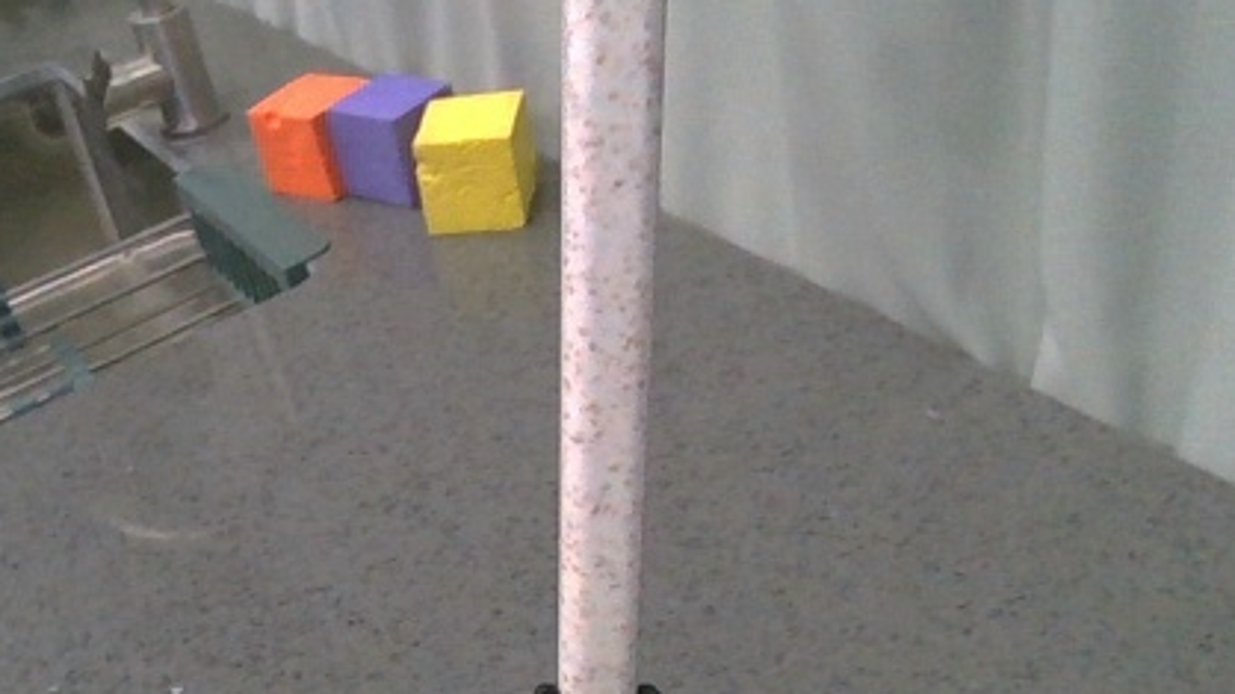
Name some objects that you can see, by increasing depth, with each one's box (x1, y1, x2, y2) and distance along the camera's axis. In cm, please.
1. yellow cube: [414, 92, 538, 233]; 68.5 cm
2. purple cube: [328, 74, 452, 207]; 73.2 cm
3. orange cube: [248, 74, 366, 201]; 76.8 cm

